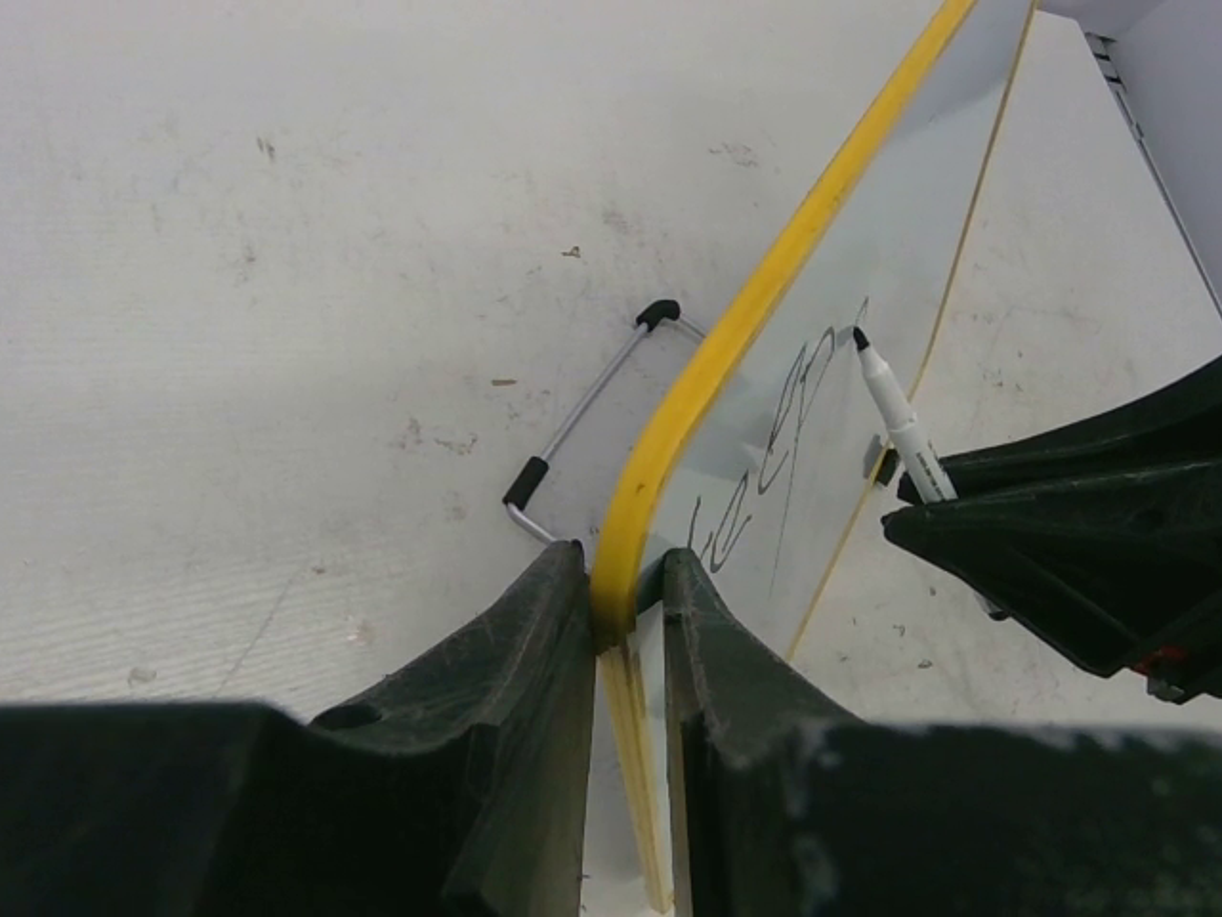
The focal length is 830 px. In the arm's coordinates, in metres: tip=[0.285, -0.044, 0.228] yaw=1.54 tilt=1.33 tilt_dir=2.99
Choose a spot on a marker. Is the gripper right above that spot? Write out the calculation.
Marker: pixel (907, 434)
Going straight down, the gripper lands at: (623, 562)
Offset right in the image ≈ 0.113 m
Offset up in the image ≈ 0.070 m
Image right, in the arm's axes = (cos(yaw), sin(yaw)) = (cos(1.54), sin(1.54)) = (0.031, 1.000)
Image up, in the arm's axes = (-sin(yaw), cos(yaw)) = (-1.000, 0.031)
Move = offset right * image right + offset up * image up = 0.113 * (0.031, 1.000) + 0.070 * (-1.000, 0.031) = (-0.066, 0.115) m
Target = tip + move = (0.285, -0.044) + (-0.066, 0.115) = (0.219, 0.071) m
Distance to move = sqrt((-0.066)^2 + 0.115^2) = 0.133 m
Lined up (within 0.02 m)? 0.133 >= 0.02, so no
